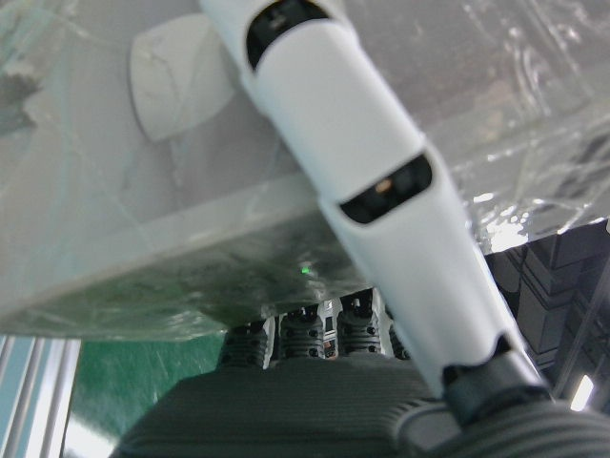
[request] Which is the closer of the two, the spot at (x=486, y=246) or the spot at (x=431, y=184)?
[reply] the spot at (x=431, y=184)
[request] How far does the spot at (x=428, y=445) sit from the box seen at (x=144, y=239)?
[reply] 6.3 centimetres
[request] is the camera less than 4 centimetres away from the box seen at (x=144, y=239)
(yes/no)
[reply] no
